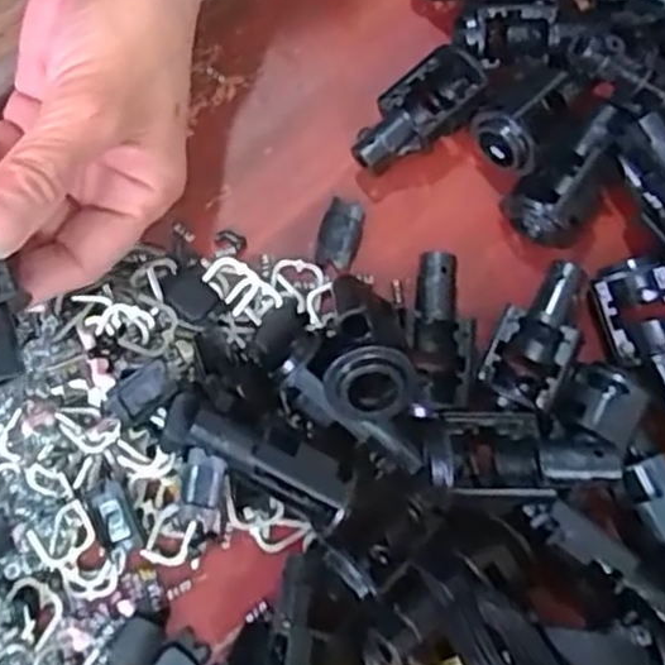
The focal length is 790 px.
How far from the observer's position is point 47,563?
0.266 meters

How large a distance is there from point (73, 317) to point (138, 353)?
2.6 cm

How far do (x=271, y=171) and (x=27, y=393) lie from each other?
0.115 metres

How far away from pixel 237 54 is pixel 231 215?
0.210 ft

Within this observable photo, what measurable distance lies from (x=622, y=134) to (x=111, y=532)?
212 mm

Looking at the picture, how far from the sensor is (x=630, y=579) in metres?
0.268

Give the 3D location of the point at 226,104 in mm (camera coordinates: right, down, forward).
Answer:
(-41, -87, 289)

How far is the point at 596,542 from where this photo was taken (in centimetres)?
26.3

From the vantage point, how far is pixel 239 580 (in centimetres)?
27.8

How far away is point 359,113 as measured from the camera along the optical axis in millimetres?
292

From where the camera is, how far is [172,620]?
0.900 feet

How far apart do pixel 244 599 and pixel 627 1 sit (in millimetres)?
239

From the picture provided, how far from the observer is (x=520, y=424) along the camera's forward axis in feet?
0.858

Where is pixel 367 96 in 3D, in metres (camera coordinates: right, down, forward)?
(0.013, -0.090, 0.293)

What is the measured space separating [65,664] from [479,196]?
0.684ft

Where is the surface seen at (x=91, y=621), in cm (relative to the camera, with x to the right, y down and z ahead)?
(-7.9, 8.9, 27.0)

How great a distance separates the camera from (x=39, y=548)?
0.265 m

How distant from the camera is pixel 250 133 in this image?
0.289 m
